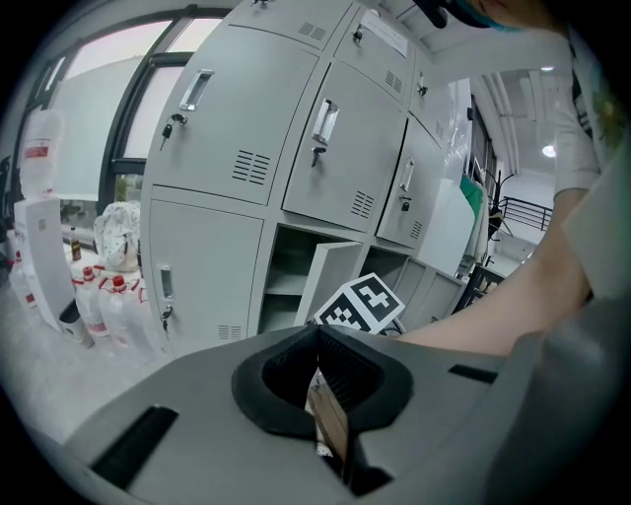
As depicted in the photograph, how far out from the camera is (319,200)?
0.332 meters

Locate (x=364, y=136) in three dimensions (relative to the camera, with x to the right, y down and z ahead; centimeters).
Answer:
(12.2, -29.6, 31.6)

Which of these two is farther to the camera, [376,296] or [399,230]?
[399,230]

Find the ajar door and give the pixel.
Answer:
(330, 280)

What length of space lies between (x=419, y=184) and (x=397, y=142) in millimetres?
167

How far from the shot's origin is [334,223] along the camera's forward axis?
372 mm

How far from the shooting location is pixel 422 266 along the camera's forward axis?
0.498 metres

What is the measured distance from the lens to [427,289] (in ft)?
1.501

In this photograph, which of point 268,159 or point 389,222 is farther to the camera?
point 389,222

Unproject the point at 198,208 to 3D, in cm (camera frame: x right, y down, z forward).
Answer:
(-24.6, -9.0, 25.6)

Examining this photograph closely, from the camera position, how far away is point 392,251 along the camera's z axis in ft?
1.676

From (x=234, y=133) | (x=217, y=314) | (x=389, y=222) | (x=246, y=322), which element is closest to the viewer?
(x=234, y=133)

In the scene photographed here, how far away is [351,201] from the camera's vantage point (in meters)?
0.369

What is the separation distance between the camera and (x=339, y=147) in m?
0.303

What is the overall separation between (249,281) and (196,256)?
14.0 cm

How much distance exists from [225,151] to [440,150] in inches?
29.90

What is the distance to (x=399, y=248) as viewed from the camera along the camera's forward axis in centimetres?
51.2

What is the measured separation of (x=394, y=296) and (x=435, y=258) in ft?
1.912
